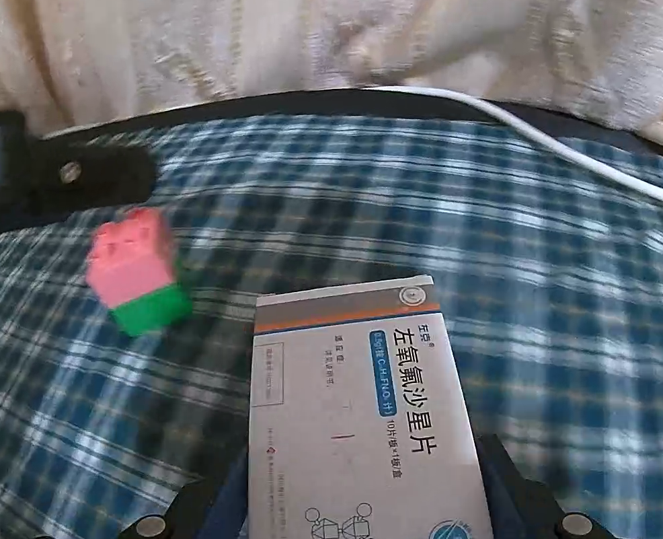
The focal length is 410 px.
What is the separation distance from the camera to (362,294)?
139 millimetres

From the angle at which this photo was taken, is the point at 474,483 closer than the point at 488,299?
Yes

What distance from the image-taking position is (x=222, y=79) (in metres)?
0.33

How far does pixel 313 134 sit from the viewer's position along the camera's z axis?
0.27 meters

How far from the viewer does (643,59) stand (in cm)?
16.4

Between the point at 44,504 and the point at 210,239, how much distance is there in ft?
0.47

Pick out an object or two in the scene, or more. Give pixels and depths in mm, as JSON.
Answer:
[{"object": "medicine box", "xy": [365, 441], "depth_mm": 103}]

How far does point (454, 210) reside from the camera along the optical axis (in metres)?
0.19

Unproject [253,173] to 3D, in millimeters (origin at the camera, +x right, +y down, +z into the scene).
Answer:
(-46, -58, 241)

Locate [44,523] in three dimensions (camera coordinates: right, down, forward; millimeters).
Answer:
(-113, 89, 107)

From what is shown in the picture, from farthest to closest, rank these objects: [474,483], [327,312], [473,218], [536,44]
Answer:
[536,44] > [473,218] > [327,312] > [474,483]

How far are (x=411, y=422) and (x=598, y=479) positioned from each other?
0.07m

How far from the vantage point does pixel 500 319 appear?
147 mm

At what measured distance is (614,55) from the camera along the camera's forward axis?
17.6cm

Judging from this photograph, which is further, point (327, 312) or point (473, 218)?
point (473, 218)

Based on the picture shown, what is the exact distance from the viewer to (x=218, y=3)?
0.27m

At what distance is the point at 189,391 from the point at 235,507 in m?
0.06

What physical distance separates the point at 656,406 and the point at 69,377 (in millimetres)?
240
